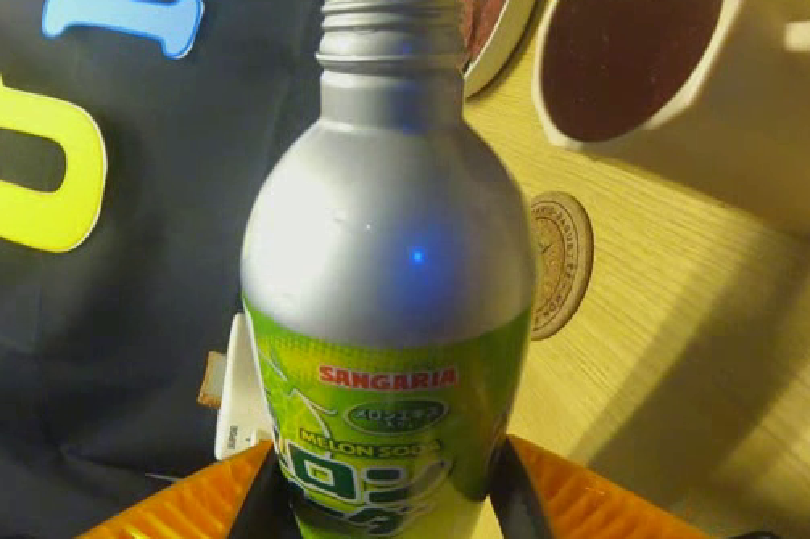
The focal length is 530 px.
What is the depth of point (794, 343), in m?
0.139
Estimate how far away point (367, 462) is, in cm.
10.1
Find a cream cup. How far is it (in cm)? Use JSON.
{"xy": [715, 68], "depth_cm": 8.4}
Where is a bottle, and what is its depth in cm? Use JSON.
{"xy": [388, 285], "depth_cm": 8.4}
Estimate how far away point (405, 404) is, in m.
0.093
